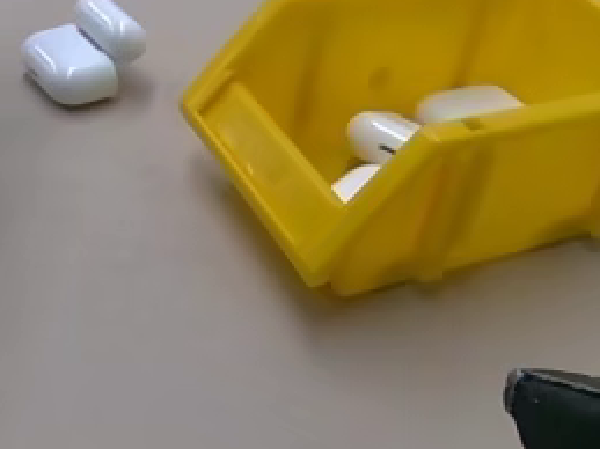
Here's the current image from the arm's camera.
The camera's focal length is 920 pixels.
Order the bin at <462, 190> and the surface at <487, 1> by distance to the camera: which is closest?

bin at <462, 190>

Depth reading at the open case at <82, 49> in centimeters? Digits only.

43.3

Tell me the distance between the bin at <462, 190> and the open case at <82, 49>. In centimeters, please. Digits only.

20.3

Let me know whether the surface at <394, 200> is farther from the camera than 20 cm. True or false?

True.

Camera distance of the surface at <56, 33> in centimeters? Digits only.

44.5

